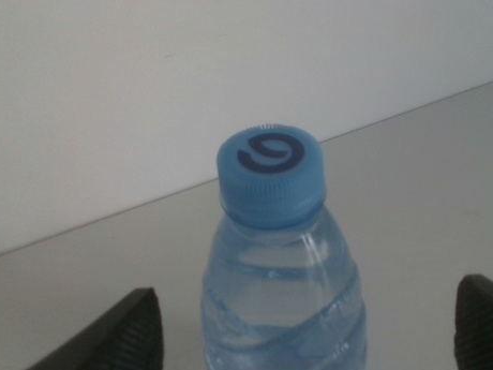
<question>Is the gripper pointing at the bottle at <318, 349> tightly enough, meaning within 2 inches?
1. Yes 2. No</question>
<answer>2.</answer>
